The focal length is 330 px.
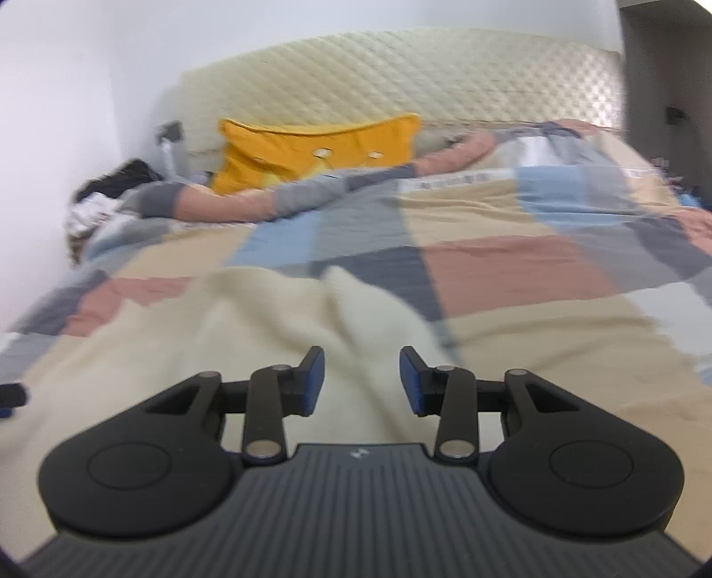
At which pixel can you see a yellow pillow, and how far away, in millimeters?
(321,147), 942 millimeters

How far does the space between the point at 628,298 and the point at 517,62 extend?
993mm

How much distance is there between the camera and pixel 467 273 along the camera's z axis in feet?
1.355

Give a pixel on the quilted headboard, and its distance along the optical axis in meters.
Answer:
(401,76), 0.959 meters

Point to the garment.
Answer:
(267, 320)

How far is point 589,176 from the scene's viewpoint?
0.585 metres

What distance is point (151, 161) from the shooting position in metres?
1.250

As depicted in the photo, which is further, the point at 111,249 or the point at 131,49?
the point at 131,49

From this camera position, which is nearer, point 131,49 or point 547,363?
point 547,363

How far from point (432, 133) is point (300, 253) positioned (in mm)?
729

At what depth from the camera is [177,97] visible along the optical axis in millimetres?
1111

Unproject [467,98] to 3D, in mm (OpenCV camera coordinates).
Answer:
(354, -595, 968)

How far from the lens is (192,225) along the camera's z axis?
690 mm

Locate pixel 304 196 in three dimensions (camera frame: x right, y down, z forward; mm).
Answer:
(-127, -170, 707)

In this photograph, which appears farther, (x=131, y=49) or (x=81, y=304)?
(x=131, y=49)

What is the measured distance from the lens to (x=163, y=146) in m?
1.156

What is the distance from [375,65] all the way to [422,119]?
248 millimetres

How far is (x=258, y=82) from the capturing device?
3.273 ft

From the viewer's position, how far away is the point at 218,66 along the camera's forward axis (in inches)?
38.78

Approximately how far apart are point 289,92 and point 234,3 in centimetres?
53.5
